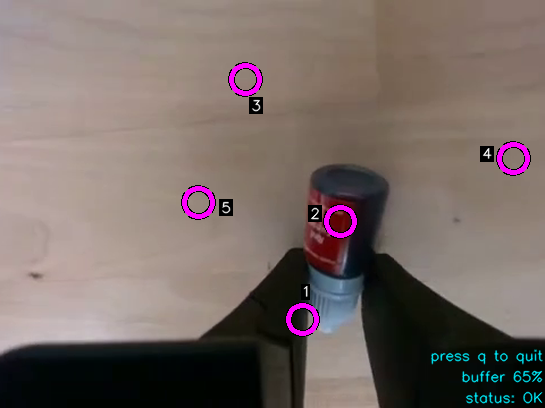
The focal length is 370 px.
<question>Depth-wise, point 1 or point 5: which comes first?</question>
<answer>Point 1.</answer>
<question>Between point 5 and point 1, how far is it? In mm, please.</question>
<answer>42 millimetres.</answer>
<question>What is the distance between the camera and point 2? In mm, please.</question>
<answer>81 millimetres.</answer>
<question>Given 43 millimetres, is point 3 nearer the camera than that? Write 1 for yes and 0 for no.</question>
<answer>0</answer>
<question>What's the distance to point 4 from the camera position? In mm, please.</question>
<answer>81 millimetres.</answer>
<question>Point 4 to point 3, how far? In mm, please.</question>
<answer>65 millimetres.</answer>
